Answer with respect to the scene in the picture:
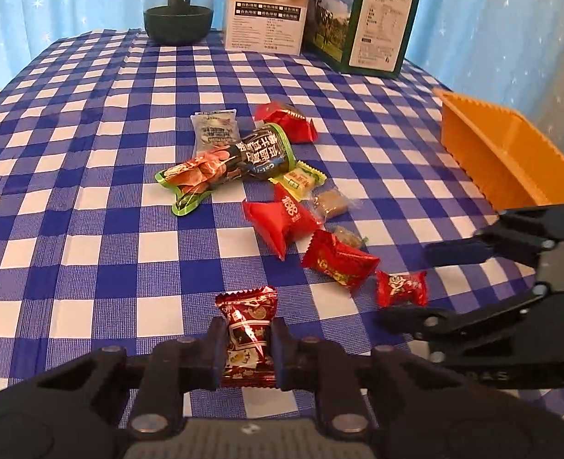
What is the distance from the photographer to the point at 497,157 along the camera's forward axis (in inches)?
11.71

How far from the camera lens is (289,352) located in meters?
0.102

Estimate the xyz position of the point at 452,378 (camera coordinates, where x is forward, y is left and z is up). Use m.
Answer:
(0.074, -0.044, -0.037)

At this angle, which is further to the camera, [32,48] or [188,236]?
[32,48]

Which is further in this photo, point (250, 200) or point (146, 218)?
point (250, 200)

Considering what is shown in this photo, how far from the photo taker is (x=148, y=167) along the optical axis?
281mm

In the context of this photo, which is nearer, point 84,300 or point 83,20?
point 84,300

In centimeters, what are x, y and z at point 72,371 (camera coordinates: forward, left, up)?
(7.1, 5.3, -3.7)

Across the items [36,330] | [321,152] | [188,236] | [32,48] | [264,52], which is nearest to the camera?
[36,330]

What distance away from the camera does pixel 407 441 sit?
5.2cm

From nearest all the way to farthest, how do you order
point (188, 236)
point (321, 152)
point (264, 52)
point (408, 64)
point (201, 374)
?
1. point (201, 374)
2. point (188, 236)
3. point (321, 152)
4. point (264, 52)
5. point (408, 64)

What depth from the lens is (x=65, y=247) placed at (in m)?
0.208

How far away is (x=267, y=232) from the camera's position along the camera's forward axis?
220 mm

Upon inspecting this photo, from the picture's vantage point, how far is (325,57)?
21.44 inches

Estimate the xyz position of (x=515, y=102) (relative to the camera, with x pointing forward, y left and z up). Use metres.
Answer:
(0.872, -0.768, 0.412)

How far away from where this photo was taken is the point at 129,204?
24.8cm

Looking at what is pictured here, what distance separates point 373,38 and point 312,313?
0.471 m

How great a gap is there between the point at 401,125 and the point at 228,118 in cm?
23.8

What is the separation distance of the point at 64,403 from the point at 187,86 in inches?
16.15

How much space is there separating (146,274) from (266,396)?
0.356 ft

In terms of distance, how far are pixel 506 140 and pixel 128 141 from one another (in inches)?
20.98

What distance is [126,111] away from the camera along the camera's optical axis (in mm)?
338

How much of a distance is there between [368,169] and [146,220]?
21.7 centimetres
